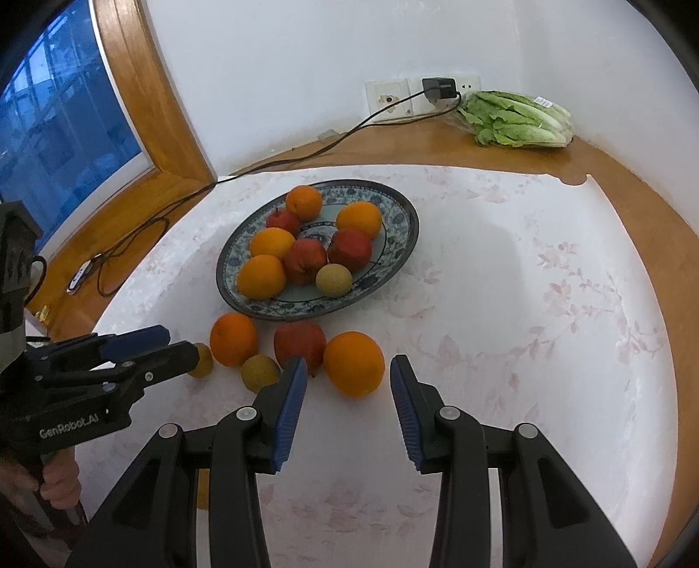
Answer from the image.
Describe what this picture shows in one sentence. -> A gripper's view of a table with a white floral cover, where a patterned plate of fruit sits with more fruit in front of it, a leafy green vegetable lies near the wall, and another gripper labelled GenRobot.AI reaches in from the left.
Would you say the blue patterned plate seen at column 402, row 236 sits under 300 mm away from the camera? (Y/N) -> Y.
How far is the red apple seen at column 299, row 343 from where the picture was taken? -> 141 mm.
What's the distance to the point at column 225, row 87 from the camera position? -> 332 mm.
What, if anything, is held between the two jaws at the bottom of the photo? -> The jaws at the bottom are open and hold nothing.
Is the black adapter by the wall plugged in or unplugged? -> Plugged in
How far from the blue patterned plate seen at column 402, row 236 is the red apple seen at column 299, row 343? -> 115 mm.
